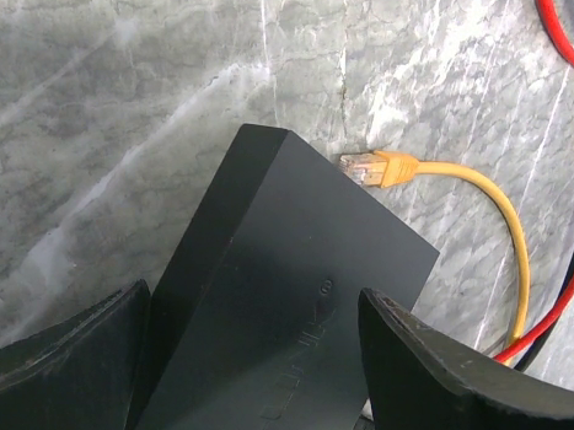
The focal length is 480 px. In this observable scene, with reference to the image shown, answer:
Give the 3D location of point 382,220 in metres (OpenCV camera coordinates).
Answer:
(0.034, 0.002, 0.175)

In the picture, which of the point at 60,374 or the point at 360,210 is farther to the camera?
the point at 360,210

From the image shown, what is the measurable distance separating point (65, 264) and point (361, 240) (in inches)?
3.80

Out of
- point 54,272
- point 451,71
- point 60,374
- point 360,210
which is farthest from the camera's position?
point 451,71

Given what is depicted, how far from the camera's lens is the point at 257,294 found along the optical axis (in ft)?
0.48

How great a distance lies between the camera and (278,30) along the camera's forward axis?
0.16 metres

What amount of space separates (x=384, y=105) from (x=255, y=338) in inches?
4.31

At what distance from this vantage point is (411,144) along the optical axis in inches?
8.50

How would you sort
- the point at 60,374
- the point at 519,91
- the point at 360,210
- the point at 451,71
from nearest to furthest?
the point at 60,374 → the point at 360,210 → the point at 451,71 → the point at 519,91

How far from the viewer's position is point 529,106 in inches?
10.66

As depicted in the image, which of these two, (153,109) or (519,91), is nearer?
(153,109)

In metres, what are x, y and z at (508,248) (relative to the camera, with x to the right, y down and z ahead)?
(0.134, 0.021, 0.294)

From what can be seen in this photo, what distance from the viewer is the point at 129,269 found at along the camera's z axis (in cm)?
14.7

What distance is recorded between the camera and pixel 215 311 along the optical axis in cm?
13.8

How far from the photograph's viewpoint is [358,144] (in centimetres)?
19.6

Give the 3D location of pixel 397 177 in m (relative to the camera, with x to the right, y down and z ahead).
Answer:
(0.045, -0.015, 0.198)

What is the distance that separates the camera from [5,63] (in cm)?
11.6

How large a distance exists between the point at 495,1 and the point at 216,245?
184 mm

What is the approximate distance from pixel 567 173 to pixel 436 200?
139 millimetres

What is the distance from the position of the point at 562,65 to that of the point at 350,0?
0.17m

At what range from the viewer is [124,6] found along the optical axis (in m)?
0.13

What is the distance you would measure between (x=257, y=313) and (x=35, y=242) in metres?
0.07

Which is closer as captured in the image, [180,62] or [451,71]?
[180,62]
